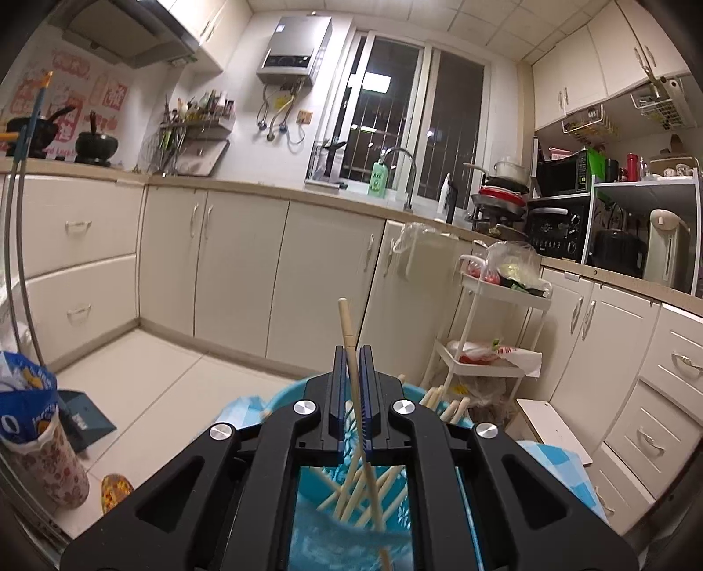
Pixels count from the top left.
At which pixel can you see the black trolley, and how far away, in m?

no black trolley in view

Camera distance of the white trolley, in m? Digits only.

0.90

Need depth of the point at (489,213) from the camera. [m] Digits only.

1.28

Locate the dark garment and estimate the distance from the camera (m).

not in frame

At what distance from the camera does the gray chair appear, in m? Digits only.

no gray chair in view

